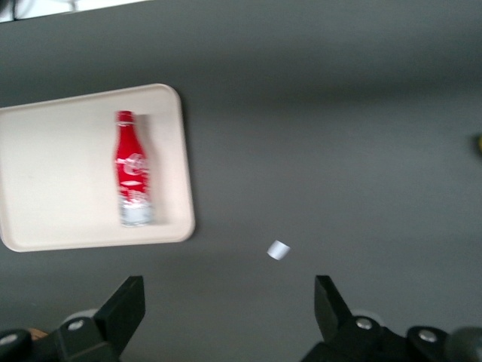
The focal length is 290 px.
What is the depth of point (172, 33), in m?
0.478
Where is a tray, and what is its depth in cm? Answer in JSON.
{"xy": [53, 181], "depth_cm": 51.4}
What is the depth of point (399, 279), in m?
0.455
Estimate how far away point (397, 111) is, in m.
0.444
